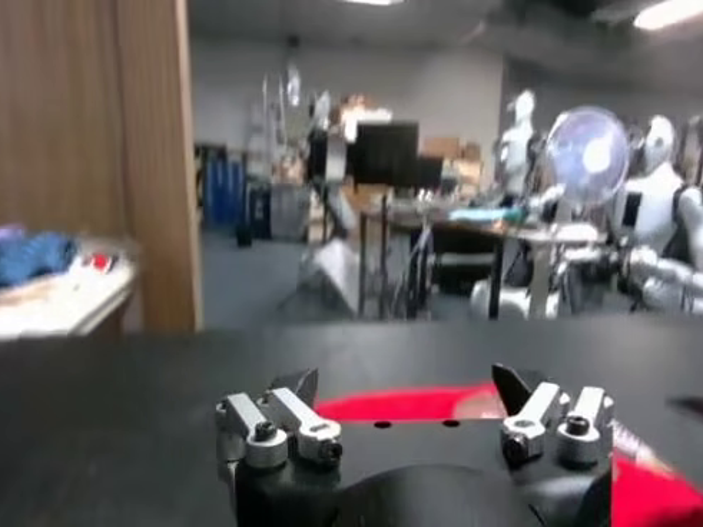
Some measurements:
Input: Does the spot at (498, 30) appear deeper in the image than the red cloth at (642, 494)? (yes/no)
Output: yes
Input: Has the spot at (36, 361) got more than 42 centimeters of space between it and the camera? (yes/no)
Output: yes
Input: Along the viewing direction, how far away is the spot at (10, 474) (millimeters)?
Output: I'd say 346 millimeters.
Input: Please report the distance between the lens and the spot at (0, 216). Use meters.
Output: That's 1.265 meters.
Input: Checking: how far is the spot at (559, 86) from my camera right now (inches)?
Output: Close to 265.8 inches.
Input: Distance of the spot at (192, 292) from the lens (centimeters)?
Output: 104.3 centimeters, roughly.
